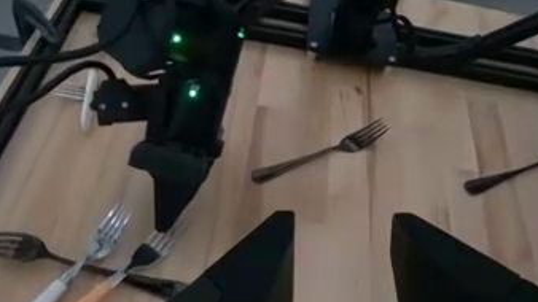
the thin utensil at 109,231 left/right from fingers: Left by 20.1 centimeters
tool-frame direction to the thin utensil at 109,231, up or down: Down
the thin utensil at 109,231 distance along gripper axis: 34.1 centimeters
